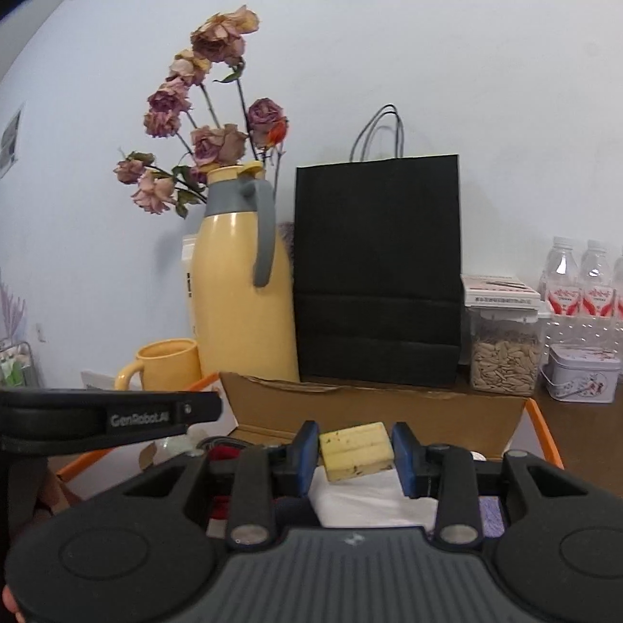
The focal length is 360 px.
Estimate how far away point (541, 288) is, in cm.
51.0
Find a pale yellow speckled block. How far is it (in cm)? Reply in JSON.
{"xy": [357, 451], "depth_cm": 13.6}
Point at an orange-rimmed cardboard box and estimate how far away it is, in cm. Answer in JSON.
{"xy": [542, 432], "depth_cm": 24.1}
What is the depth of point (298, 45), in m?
0.52
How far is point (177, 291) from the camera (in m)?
0.77
